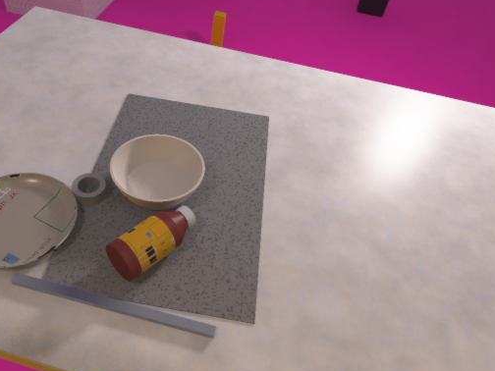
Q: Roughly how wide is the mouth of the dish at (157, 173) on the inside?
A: 13 centimeters
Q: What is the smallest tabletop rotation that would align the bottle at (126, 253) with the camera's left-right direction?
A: 48°
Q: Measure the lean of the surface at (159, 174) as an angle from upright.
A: 90°
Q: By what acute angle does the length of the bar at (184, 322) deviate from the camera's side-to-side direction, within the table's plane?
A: 10°
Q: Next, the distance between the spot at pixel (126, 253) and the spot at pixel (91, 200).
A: 14 centimeters
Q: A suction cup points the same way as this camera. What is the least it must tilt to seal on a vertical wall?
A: 47°
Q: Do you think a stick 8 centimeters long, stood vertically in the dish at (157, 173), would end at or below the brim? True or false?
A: false
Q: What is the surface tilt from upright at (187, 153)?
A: 22°
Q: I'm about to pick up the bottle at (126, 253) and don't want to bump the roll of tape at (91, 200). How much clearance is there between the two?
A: 9 centimeters
